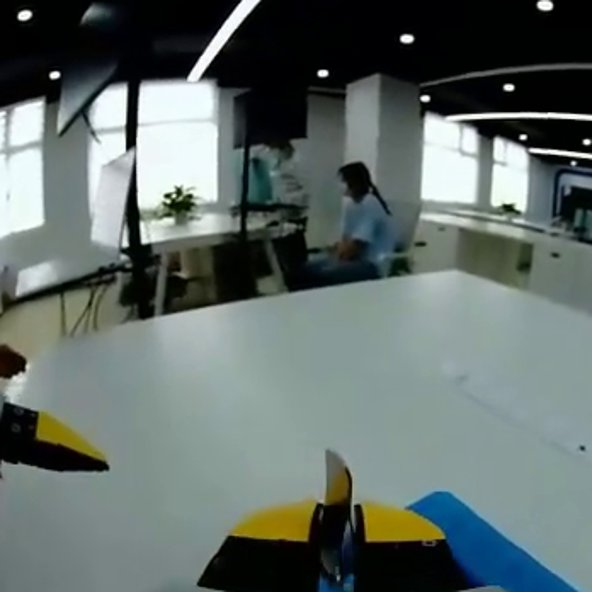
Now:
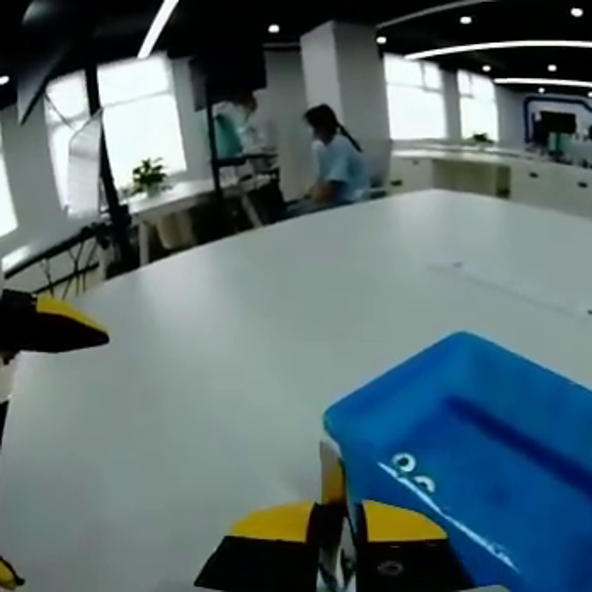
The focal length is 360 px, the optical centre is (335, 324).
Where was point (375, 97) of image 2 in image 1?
[410, 157]
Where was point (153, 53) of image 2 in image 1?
[203, 79]
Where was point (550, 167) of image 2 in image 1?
[573, 247]
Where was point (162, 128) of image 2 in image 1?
[200, 156]
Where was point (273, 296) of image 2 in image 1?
[277, 386]
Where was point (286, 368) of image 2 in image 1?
[279, 475]
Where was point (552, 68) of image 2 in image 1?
[586, 142]
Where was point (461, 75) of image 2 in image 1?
[498, 141]
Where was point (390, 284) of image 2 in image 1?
[393, 391]
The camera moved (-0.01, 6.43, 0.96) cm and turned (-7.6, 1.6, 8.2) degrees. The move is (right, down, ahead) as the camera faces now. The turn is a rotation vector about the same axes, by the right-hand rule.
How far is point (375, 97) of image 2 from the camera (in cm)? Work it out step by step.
Same point in image 1: (410, 157)
Lens distortion: too large to triangulate
Depth ≈ 329.5 cm
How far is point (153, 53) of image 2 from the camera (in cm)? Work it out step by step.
Same point in image 1: (203, 79)
Lens distortion: too large to triangulate
Depth ≈ 299.3 cm
